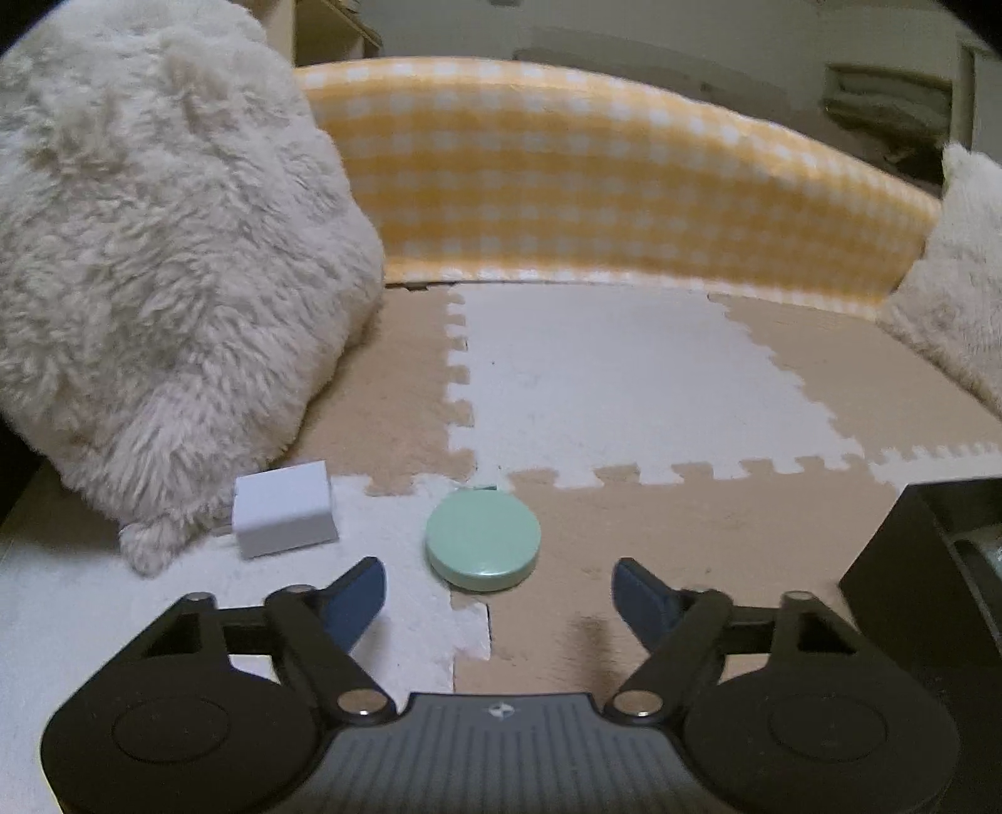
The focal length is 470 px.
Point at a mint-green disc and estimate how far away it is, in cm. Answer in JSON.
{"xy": [481, 535], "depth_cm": 19.7}
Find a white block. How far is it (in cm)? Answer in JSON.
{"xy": [283, 510], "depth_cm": 18.6}
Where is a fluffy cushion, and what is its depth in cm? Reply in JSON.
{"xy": [193, 258], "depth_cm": 16.6}
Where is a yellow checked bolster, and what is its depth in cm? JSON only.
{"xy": [481, 168], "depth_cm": 37.2}
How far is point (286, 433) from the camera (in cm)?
23.3
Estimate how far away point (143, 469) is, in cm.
16.4
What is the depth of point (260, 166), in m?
0.199
